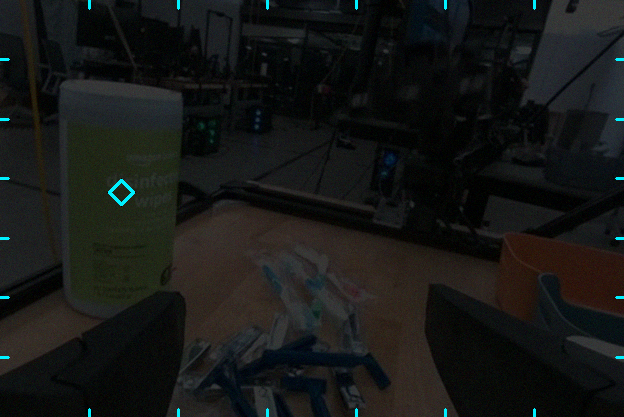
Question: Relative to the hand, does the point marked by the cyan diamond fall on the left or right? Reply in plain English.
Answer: Left, I think.

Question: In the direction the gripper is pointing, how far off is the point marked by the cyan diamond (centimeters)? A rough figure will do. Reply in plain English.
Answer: 26 centimeters from the fingertips.

